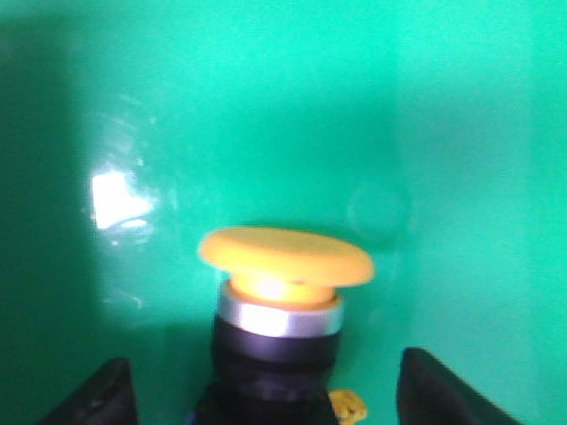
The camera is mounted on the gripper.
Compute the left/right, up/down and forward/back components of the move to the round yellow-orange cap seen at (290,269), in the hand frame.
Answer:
0.4 cm to the right; 2.7 cm up; 0.5 cm forward
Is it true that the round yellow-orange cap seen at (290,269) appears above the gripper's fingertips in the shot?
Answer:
yes
